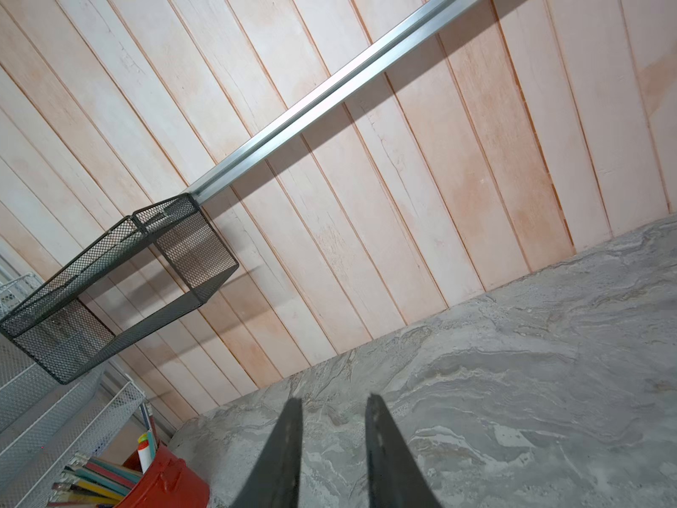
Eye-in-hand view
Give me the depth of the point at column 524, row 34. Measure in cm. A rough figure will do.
36 cm
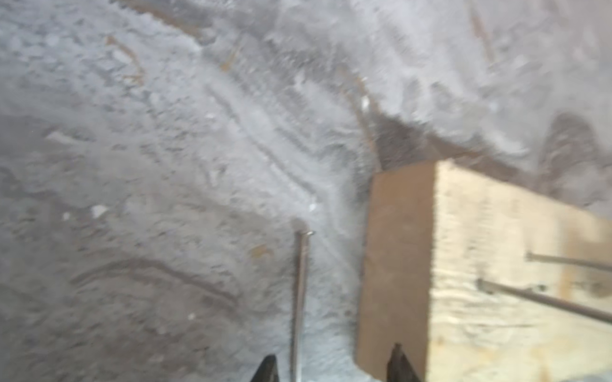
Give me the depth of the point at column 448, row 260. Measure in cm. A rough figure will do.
11 cm
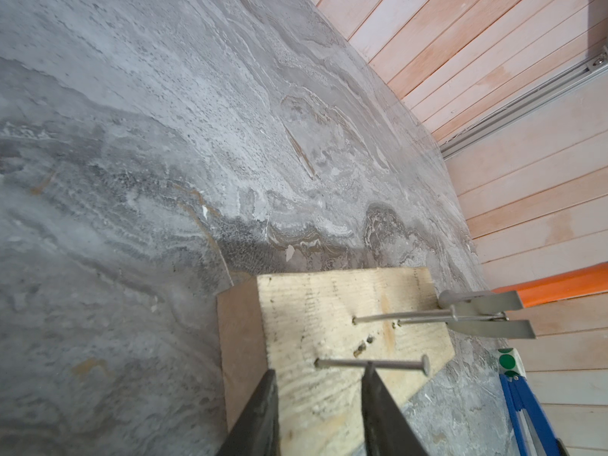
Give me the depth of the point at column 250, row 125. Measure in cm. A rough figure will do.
20 cm
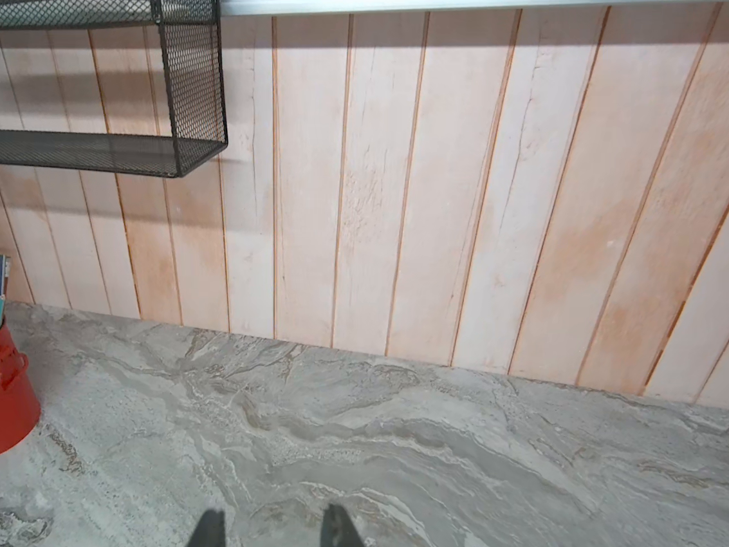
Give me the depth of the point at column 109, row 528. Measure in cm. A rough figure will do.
33 cm
